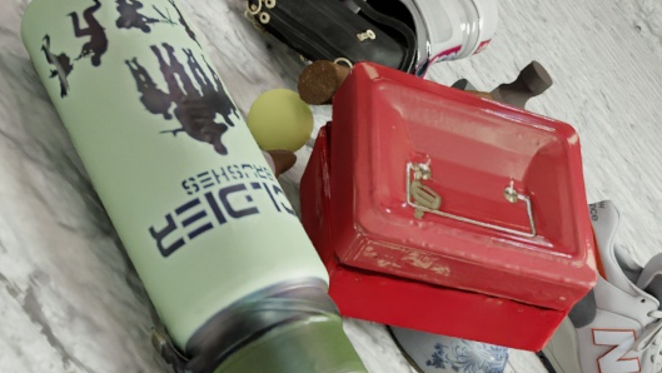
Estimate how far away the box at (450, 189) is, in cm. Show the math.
Edges: (300, 209), (589, 209)
Physical size: about 17.1 cm
Apparent size = 589 - 300 = 289 px
Focal length: about 1150 px
Depth = focal length * physical size / apparent size = 1150 * 17.1 / 289 = 68.0 cm
